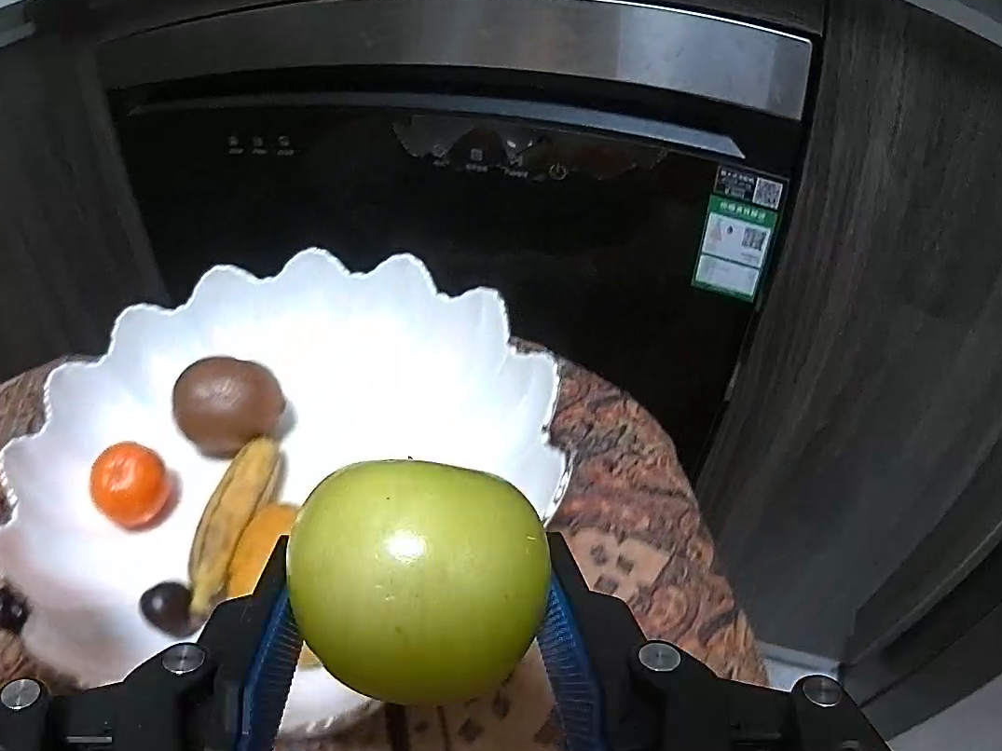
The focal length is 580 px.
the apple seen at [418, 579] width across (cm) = 4
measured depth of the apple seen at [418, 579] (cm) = 8
